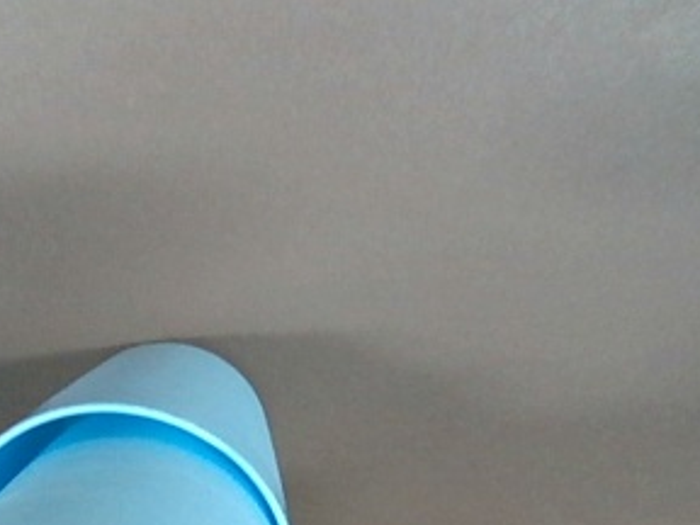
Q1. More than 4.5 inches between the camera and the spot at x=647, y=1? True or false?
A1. true

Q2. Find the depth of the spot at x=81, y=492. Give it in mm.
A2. 153 millimetres

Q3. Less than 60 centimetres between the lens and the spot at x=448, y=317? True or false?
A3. true

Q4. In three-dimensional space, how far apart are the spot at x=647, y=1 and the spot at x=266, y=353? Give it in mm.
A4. 134 millimetres

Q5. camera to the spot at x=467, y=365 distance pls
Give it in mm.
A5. 268 millimetres

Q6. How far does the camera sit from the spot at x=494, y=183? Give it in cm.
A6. 25.9 centimetres

